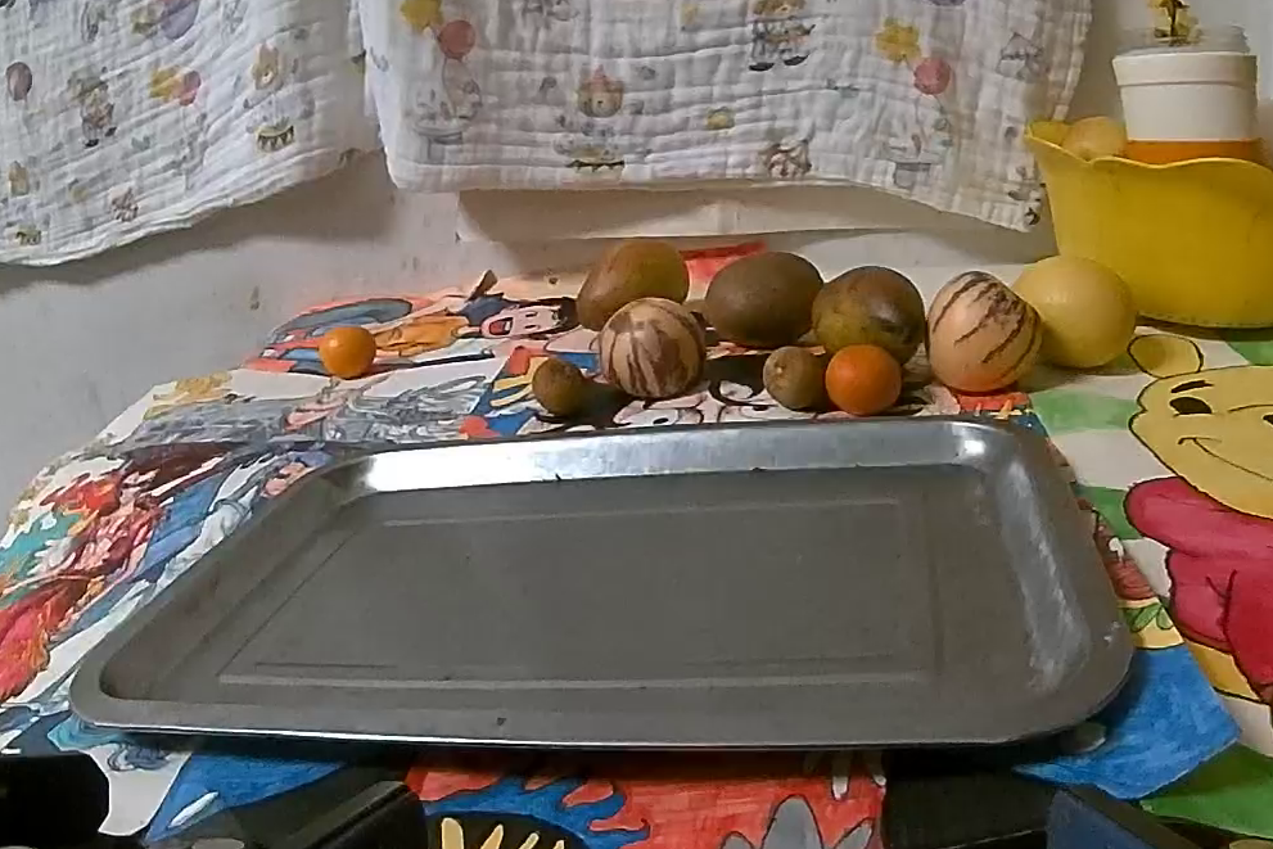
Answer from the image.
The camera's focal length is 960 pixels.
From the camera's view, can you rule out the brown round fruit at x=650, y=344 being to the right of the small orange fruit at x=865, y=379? yes
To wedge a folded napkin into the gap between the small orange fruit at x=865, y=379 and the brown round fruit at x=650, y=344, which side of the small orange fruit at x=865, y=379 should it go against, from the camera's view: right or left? left
